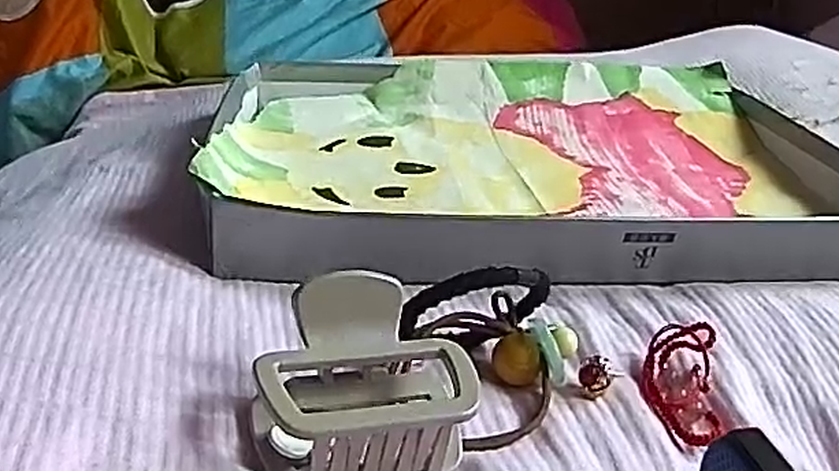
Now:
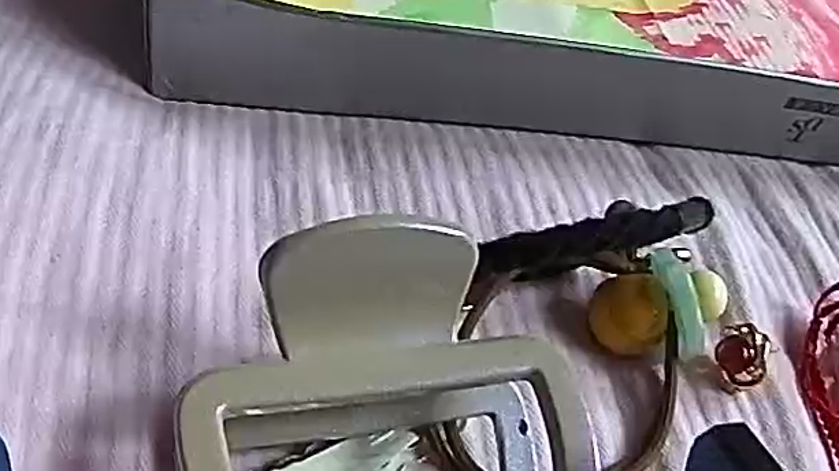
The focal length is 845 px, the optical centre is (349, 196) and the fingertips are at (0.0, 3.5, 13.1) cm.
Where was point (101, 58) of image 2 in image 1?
[180, 256]
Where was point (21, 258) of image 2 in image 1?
[152, 334]
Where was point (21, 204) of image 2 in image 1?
[148, 311]
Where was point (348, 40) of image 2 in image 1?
[339, 227]
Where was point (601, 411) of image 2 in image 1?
[502, 409]
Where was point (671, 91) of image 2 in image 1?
[546, 242]
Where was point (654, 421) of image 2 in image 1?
[535, 412]
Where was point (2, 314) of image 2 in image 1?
[144, 356]
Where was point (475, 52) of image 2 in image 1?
[417, 227]
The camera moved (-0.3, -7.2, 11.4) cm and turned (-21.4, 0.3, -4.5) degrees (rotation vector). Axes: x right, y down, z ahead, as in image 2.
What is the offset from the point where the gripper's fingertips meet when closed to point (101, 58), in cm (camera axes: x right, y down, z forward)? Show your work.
Match in image 1: (180, 256)
Lens distortion: small
With the camera's turn undone = (180, 256) rotated by (21.4, -0.3, 4.5) degrees = (176, -82)
Shift in y = -82 - 58 = -140 px
Pixels from centre = -82 - 196 = -278 px
Depth = (focal length * move down - pixels from centre * move ahead) / shift = (845 * (-7.2) - (-278) * 11.4) / (-140) = (-6084 - (-3169.2)) / (-140) = -2914.8 / (-140) = 20.8 cm
Right of the camera ≈ -6.3 cm
Down from the camera ≈ -3.5 cm
From the fingertips = (right, down, depth) - fingertips = (-6.3, -3.5, 20.8) - (0.0, 3.5, 13.1) = (-6.3, -7.0, 7.7) cm
Between the fingers? no
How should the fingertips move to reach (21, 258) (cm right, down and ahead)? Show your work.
Match in image 1: (152, 334)
Lens distortion: large, but it has little effect on this depth
With the camera's turn undone = (152, 334) rotated by (21.4, -0.3, 4.5) degrees = (147, -2)
Shift in y = -2 - 258 = -260 px
Pixels from centre = -2 - 196 = -198 px
Depth = (focal length * move down - pixels from centre * move ahead) / shift = (845 * (-7.2) - (-198) * 11.4) / (-260) = (-6084 - (-2257.2)) / (-260) = -3826.8 / (-260) = 14.7 cm
Right of the camera ≈ -6.0 cm
Down from the camera ≈ 1.1 cm
From the fingertips = (right, down, depth) - fingertips = (-6.0, 1.1, 14.7) - (0.0, 3.5, 13.1) = (-6.0, -2.4, 1.6) cm
Between the fingers? no
